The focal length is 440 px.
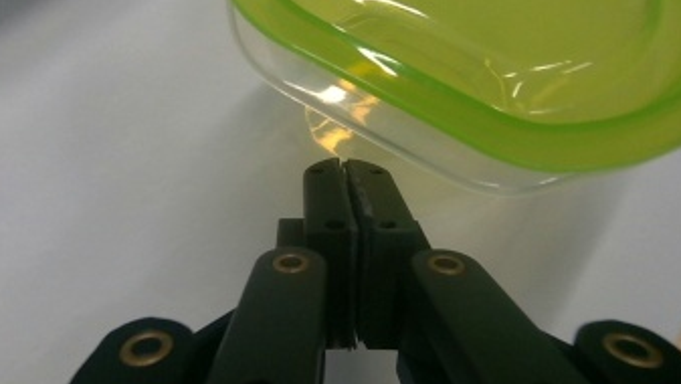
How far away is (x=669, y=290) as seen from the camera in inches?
5.13

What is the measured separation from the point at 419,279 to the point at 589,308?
77 mm

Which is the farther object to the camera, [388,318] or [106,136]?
[106,136]

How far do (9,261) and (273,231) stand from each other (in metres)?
0.067

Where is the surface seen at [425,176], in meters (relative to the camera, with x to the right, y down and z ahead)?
(0.023, -0.004, 0.125)

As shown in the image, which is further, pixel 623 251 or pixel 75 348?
pixel 623 251

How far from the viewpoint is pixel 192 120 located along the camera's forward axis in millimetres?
127

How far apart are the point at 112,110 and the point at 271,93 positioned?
0.155 ft

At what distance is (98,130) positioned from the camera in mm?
121

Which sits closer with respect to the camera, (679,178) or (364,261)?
(364,261)

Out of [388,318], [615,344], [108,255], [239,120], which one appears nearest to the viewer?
[615,344]

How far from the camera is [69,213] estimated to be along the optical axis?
0.361ft

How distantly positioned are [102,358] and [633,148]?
153 mm

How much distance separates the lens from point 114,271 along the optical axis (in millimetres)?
106

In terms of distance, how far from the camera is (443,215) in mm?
127

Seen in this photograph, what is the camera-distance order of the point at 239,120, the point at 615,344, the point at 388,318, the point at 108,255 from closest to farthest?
1. the point at 615,344
2. the point at 388,318
3. the point at 108,255
4. the point at 239,120

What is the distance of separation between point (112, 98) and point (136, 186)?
0.100 feet

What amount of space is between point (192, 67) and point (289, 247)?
0.265 ft

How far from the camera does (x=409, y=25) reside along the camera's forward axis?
0.479ft

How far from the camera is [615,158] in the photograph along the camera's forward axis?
141 millimetres

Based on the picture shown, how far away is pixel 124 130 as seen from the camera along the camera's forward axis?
122mm

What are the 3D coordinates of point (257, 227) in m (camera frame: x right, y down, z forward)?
(-0.023, 0.010, 0.117)

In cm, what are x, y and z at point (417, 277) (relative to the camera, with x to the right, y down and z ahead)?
(1.3, 1.4, 7.4)
